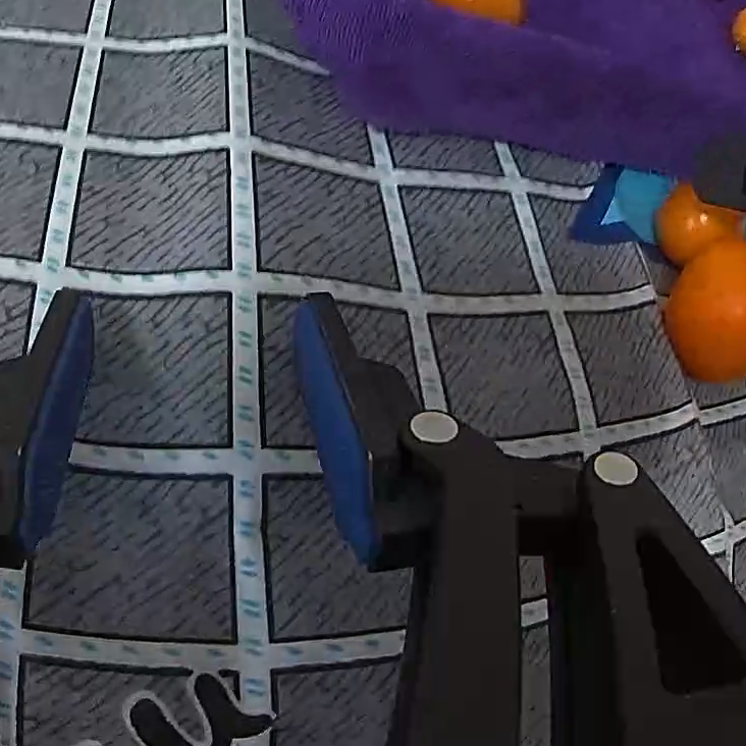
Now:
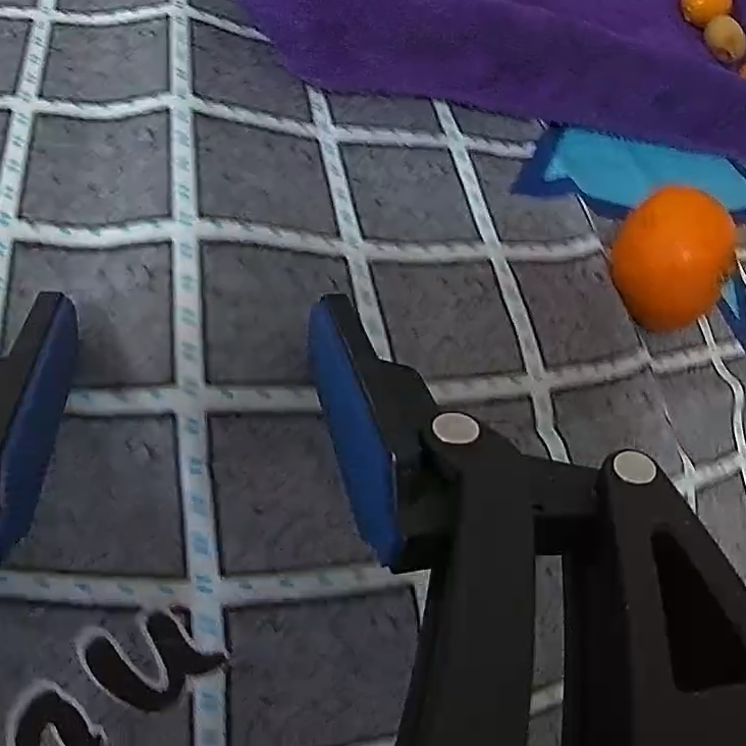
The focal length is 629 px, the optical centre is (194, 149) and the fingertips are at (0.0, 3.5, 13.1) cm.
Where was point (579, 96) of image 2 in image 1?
[634, 134]
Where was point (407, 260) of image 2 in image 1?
[466, 312]
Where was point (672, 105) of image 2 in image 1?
[723, 142]
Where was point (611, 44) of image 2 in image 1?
[667, 82]
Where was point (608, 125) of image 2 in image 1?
[663, 165]
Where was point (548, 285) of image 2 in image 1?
[603, 337]
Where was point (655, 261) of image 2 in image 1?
[709, 314]
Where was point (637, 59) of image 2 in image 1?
[691, 96]
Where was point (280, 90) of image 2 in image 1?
[341, 129]
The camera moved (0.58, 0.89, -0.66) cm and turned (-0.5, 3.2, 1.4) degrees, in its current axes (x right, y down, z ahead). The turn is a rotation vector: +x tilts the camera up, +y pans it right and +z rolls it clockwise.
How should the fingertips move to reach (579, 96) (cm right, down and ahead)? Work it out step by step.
In image 1: (634, 134)
Lens distortion: too large to triangulate
Depth ≈ 18.2 cm
Right of the camera ≈ 12.9 cm
Down from the camera ≈ -1.8 cm
From the fingertips = (right, down, depth) - fingertips = (12.9, -1.8, 18.2) - (0.0, 3.5, 13.1) = (12.9, -5.3, 5.1) cm
Would the fingertips close on that exact spot? no
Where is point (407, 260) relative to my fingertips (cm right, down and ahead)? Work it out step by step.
In image 1: (466, 312)
Lens distortion: too large to triangulate
Depth ≈ 14.8 cm
Right of the camera ≈ 5.3 cm
Down from the camera ≈ 2.7 cm
From the fingertips = (right, down, depth) - fingertips = (5.3, 2.7, 14.8) - (0.0, 3.5, 13.1) = (5.3, -0.8, 1.7) cm
Would the fingertips close on that exact spot? no
